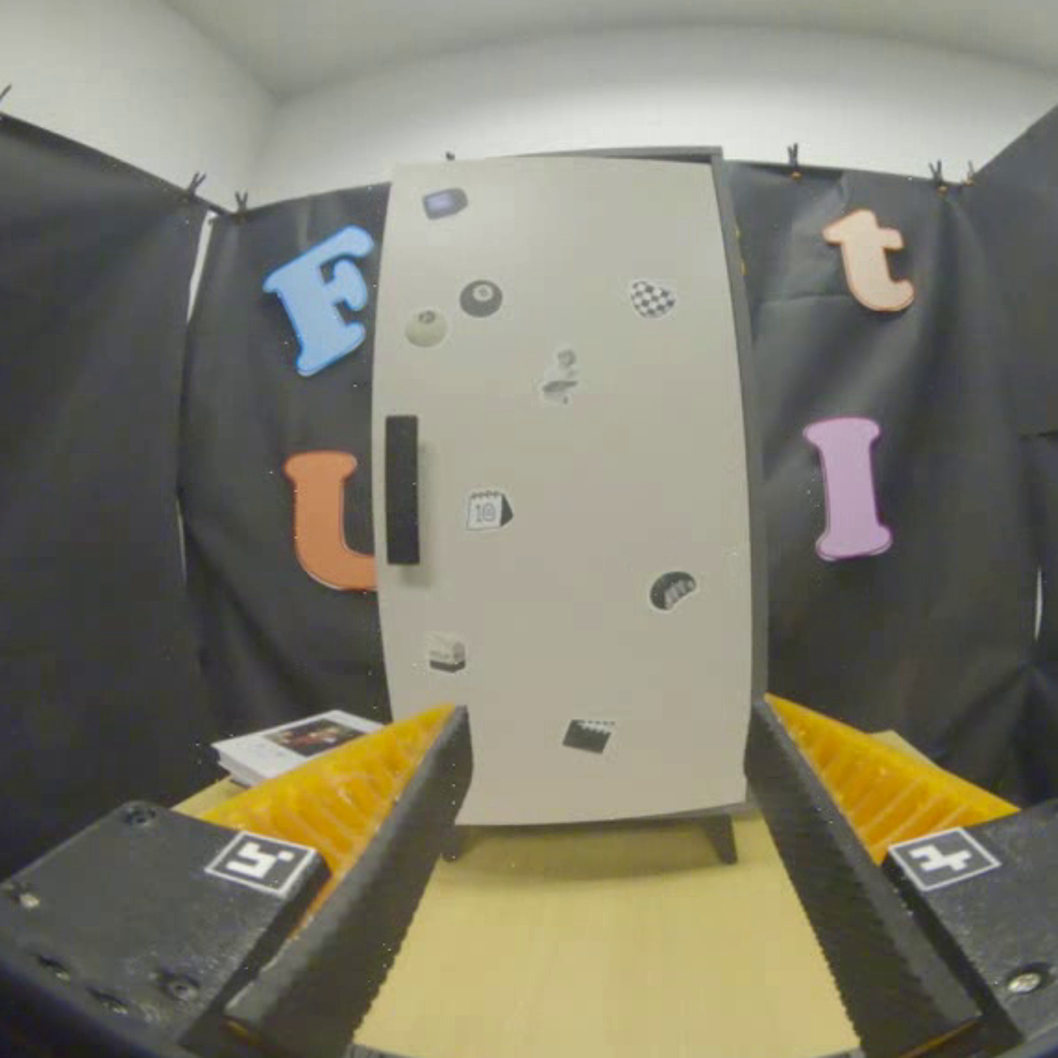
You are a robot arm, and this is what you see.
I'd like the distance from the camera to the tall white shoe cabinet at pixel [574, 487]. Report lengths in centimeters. 43.8 centimeters.
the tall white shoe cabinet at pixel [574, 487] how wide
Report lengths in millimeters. 287 millimeters.
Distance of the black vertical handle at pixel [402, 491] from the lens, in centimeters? 43.1 centimeters.
